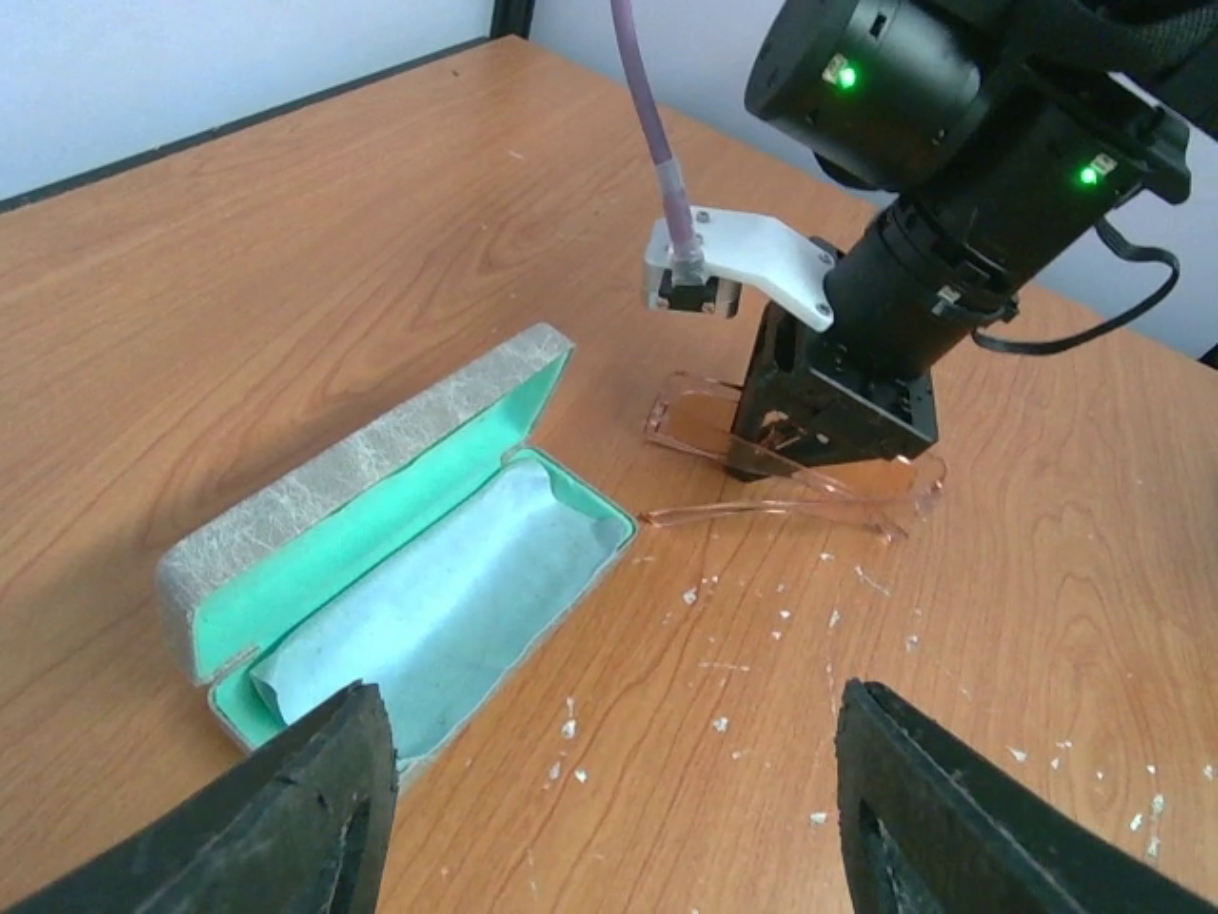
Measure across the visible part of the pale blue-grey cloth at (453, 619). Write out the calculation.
True size ≈ 5.9 cm
Opposite edges: (391, 557), (506, 672)
Size in the image = √((506 − 391)² + (672 − 557)²) = 163 px
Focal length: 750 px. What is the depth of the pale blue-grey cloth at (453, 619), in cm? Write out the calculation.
Depth = focal length × true size ÷ size in the image = 750 × 5.9 ÷ 163 = 27.1 cm
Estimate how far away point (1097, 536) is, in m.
0.42
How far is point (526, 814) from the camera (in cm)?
24.3
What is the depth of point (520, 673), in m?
0.28
